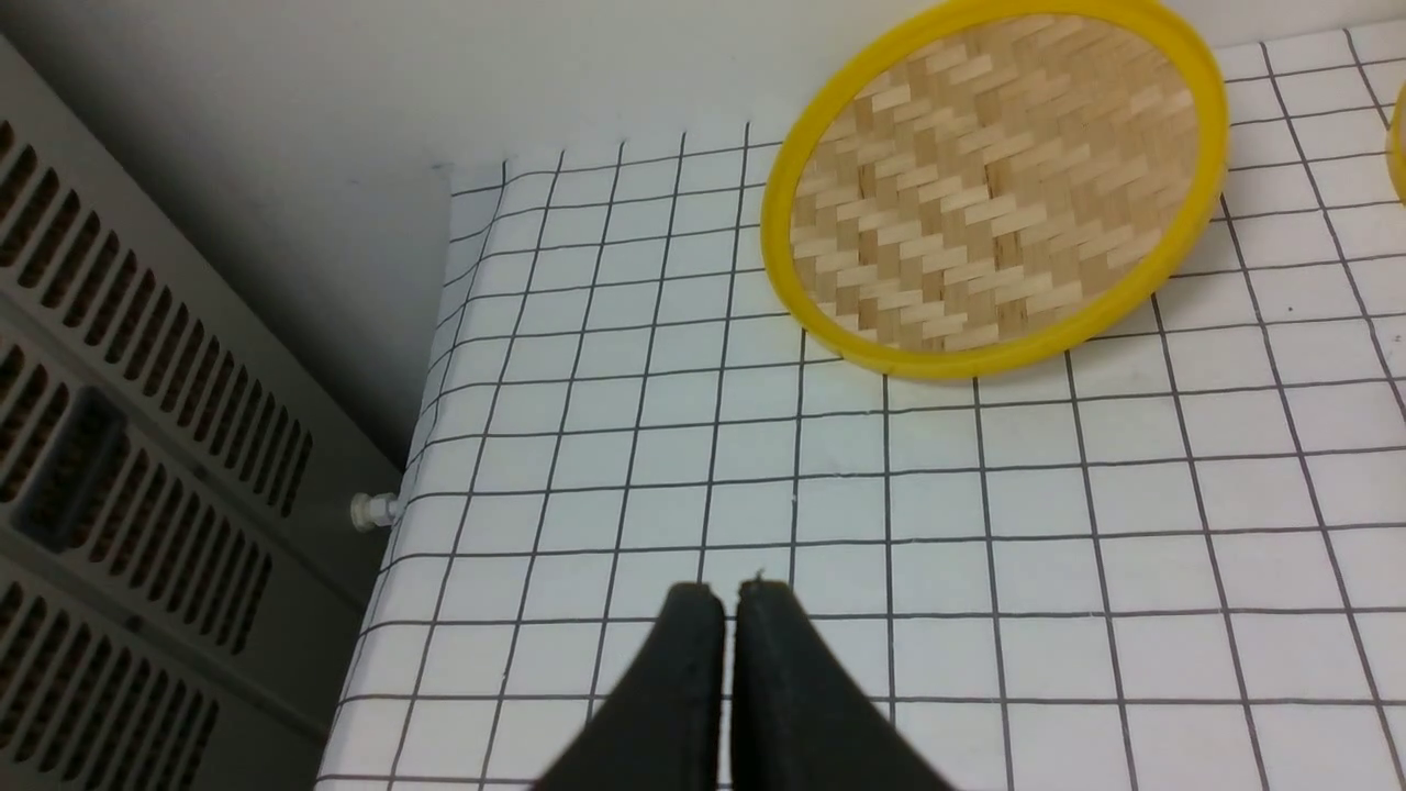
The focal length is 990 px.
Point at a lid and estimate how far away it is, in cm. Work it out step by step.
Position in the image: (994, 186)
Endpoints: (765, 190), (1219, 190)
Span in the image = 1219 - 765 = 454 px
Real span ~ 26.3 cm
Distance from the camera = focal length * real span / span in the image = 990 * 26.3 / 454 = 57.4 cm
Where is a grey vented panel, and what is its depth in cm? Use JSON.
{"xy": [131, 439], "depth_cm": 60.8}
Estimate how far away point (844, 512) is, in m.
0.51
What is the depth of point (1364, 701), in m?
0.40
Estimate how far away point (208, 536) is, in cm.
66.2
